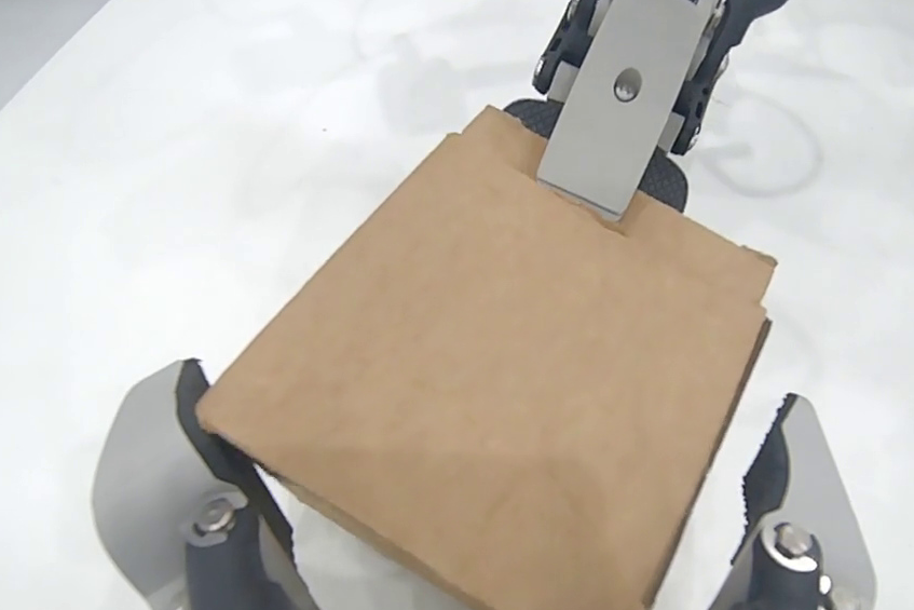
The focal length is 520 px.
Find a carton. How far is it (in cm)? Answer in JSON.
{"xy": [503, 402], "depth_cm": 9.9}
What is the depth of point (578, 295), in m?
0.109
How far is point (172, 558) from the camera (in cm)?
7.8
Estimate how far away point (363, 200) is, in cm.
20.6
